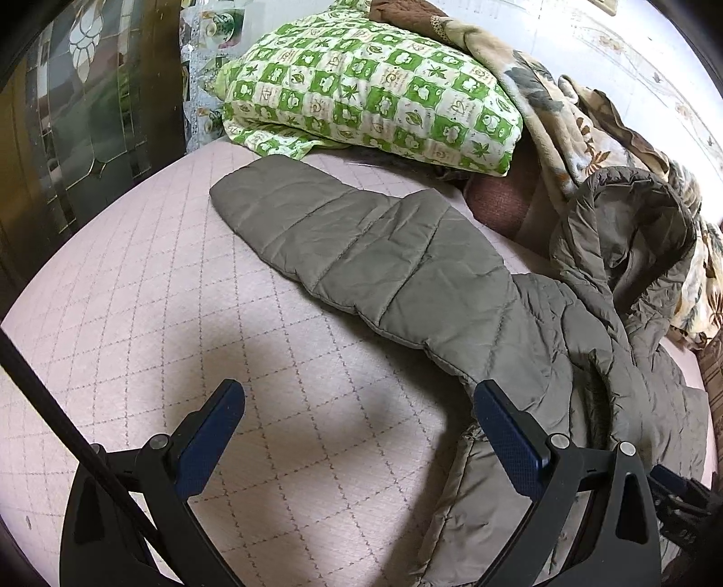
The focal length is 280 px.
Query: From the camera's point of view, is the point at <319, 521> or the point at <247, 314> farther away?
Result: point at <247, 314>
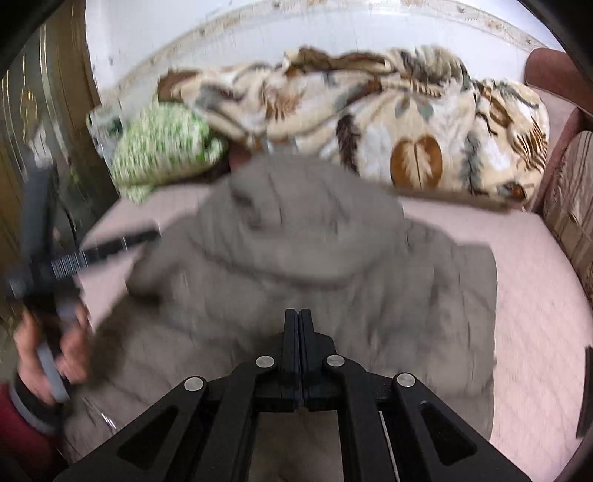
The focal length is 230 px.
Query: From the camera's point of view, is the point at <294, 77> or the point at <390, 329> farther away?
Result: point at <294, 77>
